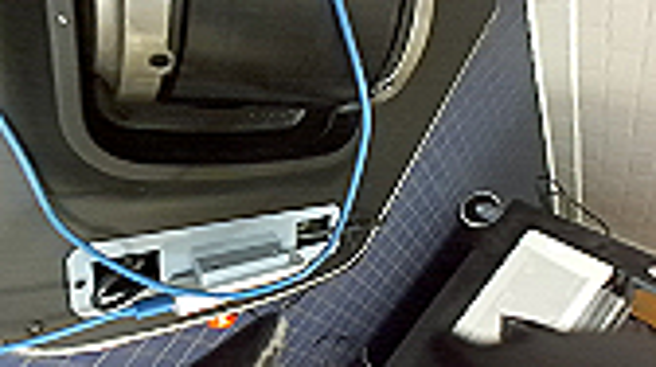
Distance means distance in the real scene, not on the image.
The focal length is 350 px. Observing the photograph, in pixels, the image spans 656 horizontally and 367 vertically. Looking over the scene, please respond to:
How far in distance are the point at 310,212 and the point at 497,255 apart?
86.7cm

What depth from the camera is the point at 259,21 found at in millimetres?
155

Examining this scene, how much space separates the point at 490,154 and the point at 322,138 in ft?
3.470

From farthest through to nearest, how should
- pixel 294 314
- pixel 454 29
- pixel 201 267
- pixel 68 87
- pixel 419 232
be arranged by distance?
pixel 419 232 > pixel 294 314 > pixel 454 29 > pixel 201 267 > pixel 68 87

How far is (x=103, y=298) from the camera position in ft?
0.702

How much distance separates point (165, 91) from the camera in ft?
0.547

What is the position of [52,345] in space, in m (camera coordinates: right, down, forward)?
(-0.171, 0.096, 0.220)

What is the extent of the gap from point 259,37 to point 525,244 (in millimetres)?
1039

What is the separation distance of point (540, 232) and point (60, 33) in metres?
1.113

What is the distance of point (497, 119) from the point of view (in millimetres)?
1138

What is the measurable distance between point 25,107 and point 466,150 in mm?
1099

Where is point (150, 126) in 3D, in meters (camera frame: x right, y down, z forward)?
(-0.127, -0.049, 0.255)

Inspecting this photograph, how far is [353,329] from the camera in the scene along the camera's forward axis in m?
1.070

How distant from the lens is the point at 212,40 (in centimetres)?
14.9

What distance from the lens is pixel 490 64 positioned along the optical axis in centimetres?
100.8

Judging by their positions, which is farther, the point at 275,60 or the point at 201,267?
the point at 201,267

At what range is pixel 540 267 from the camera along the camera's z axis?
0.937 meters

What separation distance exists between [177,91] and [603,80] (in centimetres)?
130.3

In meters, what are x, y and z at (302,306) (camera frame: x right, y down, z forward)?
(-0.053, 0.288, 0.888)

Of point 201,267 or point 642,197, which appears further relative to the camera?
point 642,197

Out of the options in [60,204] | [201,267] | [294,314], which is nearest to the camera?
[60,204]

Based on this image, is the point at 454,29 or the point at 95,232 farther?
the point at 454,29

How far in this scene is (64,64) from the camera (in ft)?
0.536
